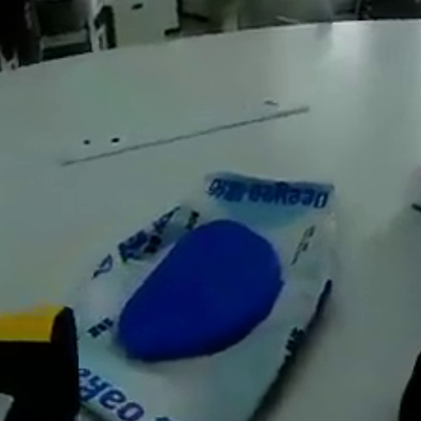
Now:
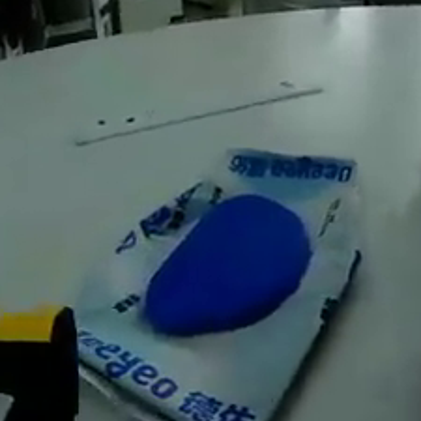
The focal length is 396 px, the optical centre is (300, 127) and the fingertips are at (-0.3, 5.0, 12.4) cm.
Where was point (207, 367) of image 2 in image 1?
[176, 393]
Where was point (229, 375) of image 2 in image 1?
[196, 401]
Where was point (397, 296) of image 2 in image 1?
[369, 324]
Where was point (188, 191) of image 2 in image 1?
[165, 215]
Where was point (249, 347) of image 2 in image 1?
[217, 374]
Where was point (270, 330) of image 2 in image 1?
[238, 358]
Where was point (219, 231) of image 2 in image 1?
[194, 256]
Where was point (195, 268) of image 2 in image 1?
[169, 293]
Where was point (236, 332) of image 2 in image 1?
[206, 358]
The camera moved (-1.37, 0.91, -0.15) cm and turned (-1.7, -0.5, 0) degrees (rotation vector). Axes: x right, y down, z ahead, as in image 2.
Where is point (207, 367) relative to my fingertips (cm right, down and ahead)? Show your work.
Match in image 1: (176, 393)
Lens distortion: too large to triangulate
Depth ≈ 14.2 cm
Right of the camera ≈ -3.9 cm
Down from the camera ≈ 10.2 cm
From the fingertips = (right, down, depth) - fingertips = (-3.9, 10.2, 14.2) - (-0.3, 5.0, 12.4) = (-3.6, 5.2, 1.8) cm
Between the fingers? no
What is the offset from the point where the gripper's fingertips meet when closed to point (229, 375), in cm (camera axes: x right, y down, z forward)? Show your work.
Match in image 1: (196, 401)
Lens distortion: too large to triangulate
Depth ≈ 13.9 cm
Right of the camera ≈ -3.0 cm
Down from the camera ≈ 10.3 cm
From the fingertips = (right, down, depth) - fingertips = (-3.0, 10.3, 13.9) - (-0.3, 5.0, 12.4) = (-2.7, 5.3, 1.5) cm
Between the fingers? no
